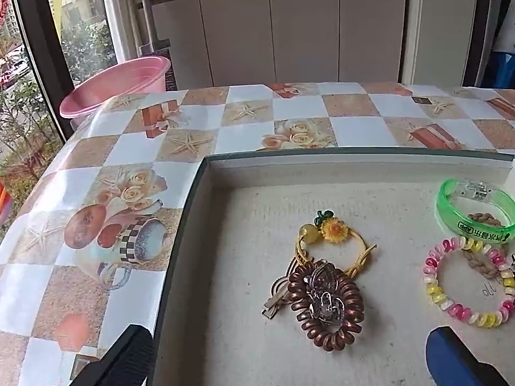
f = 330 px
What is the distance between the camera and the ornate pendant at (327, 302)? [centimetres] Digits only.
18.1
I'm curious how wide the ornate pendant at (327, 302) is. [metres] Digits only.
0.039
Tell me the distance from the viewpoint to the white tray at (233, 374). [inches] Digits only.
6.8
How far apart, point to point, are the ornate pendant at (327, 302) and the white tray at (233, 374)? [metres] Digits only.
0.068
